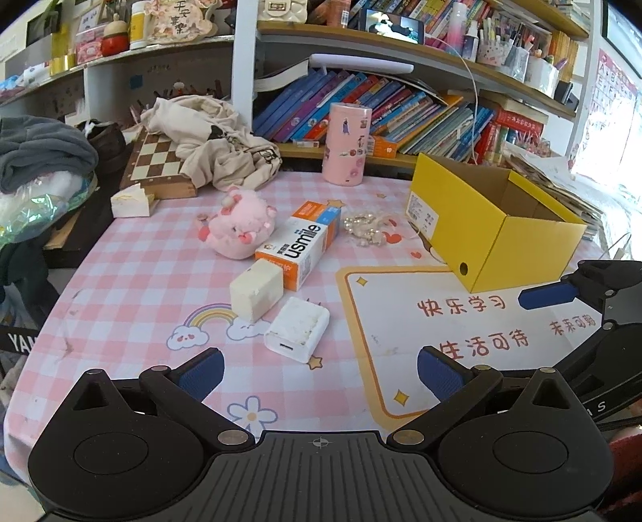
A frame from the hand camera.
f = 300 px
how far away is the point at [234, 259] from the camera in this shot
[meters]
The camera is 0.370 meters from the point at [234, 259].
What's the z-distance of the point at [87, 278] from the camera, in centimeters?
I'd say 30.8 centimeters.
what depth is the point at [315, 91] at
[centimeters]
The camera is 59.7 centimeters from the point at [315, 91].
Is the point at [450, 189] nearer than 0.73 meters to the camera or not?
yes
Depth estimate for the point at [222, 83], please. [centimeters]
70.7 centimeters from the camera.
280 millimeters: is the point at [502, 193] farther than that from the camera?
yes
